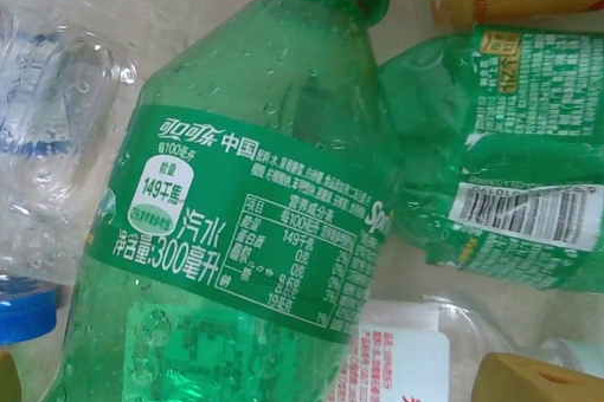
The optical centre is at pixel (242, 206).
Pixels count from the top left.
> Relative to the camera, where is the green bottle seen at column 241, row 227? Axes are x forward, y right, z down; units are meters.
0.081, 0.000, 0.004
